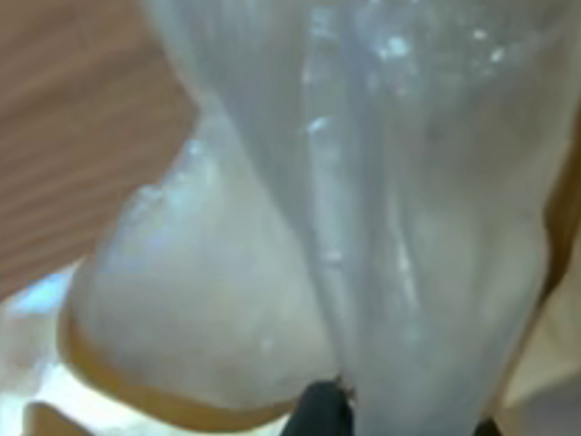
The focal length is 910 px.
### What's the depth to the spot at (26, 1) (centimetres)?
36

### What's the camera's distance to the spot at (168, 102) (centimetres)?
34

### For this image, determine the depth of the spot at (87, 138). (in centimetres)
36

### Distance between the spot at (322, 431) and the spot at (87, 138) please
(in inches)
11

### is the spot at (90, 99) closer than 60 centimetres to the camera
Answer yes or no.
Yes

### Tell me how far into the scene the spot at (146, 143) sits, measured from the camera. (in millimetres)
346

